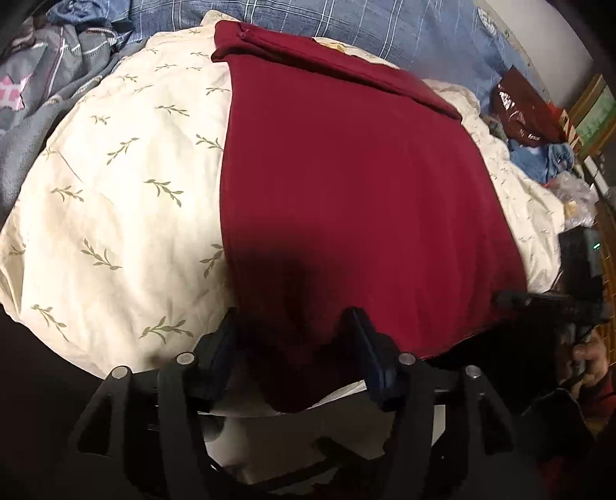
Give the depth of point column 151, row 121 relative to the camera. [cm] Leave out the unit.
12.4

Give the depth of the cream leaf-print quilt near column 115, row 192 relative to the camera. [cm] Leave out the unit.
10.2

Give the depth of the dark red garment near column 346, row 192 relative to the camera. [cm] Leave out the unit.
14.5

